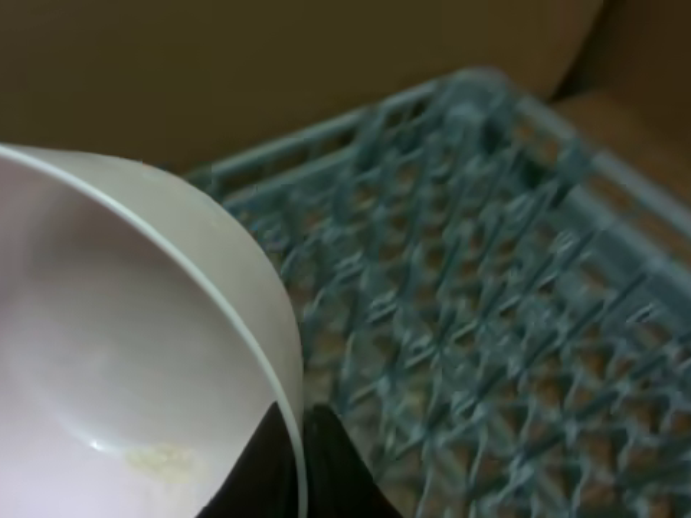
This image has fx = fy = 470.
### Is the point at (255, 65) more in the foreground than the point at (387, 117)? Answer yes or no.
yes

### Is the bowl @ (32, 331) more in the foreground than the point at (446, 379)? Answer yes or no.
yes

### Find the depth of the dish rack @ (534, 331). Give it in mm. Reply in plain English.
Around 427mm.

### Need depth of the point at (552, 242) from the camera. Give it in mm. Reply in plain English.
487mm or so.

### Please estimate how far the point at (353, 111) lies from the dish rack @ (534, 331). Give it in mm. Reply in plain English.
Somewhere around 276mm.

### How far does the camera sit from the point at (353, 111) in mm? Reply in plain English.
The depth is 490mm.

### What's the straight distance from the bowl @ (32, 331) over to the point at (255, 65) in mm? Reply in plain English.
Just about 316mm.

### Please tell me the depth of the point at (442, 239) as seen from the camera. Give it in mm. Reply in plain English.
Close to 478mm.

